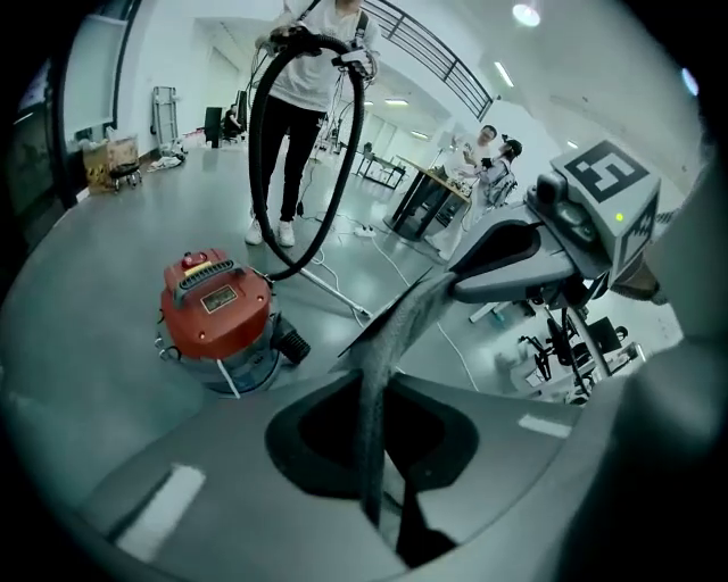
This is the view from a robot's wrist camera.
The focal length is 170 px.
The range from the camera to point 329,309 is 3 ft.
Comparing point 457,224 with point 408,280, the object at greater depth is point 457,224.
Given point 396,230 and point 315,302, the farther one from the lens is point 396,230.
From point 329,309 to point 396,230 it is 5 ft.
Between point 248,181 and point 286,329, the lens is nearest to point 286,329.
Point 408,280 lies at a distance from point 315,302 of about 3 ft.
